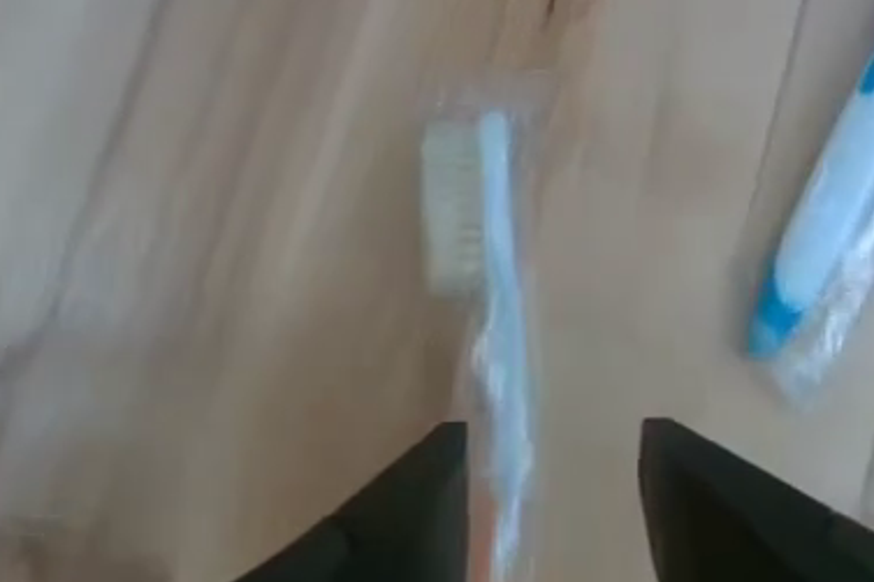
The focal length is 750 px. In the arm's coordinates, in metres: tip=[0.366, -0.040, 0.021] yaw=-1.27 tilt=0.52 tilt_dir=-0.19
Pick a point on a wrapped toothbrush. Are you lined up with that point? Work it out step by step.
Wrapped toothbrush: pixel (488, 302)
Where the gripper would land: (506, 428)
Error right in the picture ≈ -0.003 m
Error up in the picture ≈ 0.023 m
Picture right, in the arm's axes = (cos(yaw), sin(yaw)) = (cos(-1.27), sin(-1.27)) = (0.296, -0.955)
Picture up, in the arm's axes = (-sin(yaw), cos(yaw)) = (0.955, 0.296)
Move = error right · picture right + error up · picture up = -0.003 · (0.296, -0.955) + 0.023 · (0.955, 0.296) = (0.021, 0.010) m
Goal = tip + move = (0.366, -0.040) + (0.021, 0.010) = (0.387, -0.030) m
Length of the move = √(0.021² + 0.010²) = 0.023 m
Lined up (within 0.02 m)? 0.023 ≥ 0.02, so no
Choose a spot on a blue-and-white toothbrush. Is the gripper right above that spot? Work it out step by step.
Blue-and-white toothbrush: pixel (861, 140)
Where the gripper would land: (506, 428)
Error right in the picture ≈ 0.077 m
Error up in the picture ≈ 0.059 m
Picture right, in the arm's axes = (cos(yaw), sin(yaw)) = (cos(-1.27), sin(-1.27)) = (0.296, -0.955)
Picture up, in the arm's axes = (-sin(yaw), cos(yaw)) = (0.955, 0.296)
Move = error right · picture right + error up · picture up = 0.077 · (0.296, -0.955) + 0.059 · (0.955, 0.296) = (0.079, -0.056) m
Goal = tip + move = (0.366, -0.040) + (0.079, -0.056) = (0.445, -0.096) m
Length of the move = √(0.079² + (-0.056)²) = 0.097 m
Lined up (within 0.02 m)? 0.097 ≥ 0.02, so no
